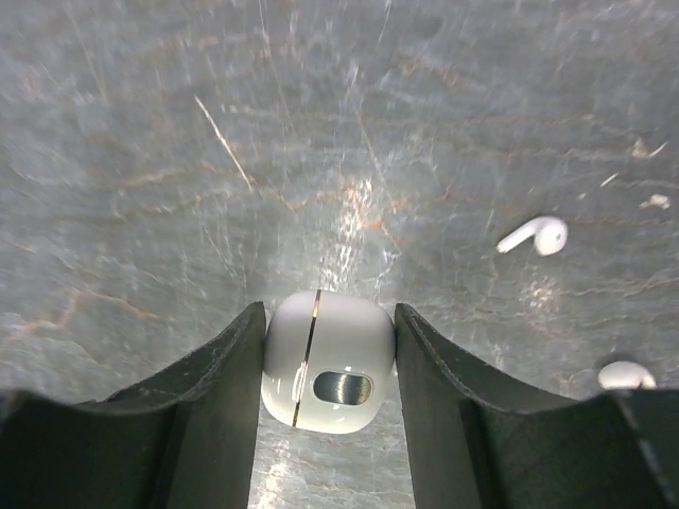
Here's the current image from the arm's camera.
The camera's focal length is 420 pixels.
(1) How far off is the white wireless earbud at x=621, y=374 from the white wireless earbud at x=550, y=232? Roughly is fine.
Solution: Roughly 8 cm in a straight line.
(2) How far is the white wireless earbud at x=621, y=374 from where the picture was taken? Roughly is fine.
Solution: 19 cm or so.
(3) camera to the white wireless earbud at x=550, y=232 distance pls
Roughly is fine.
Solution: Maybe 19 cm.
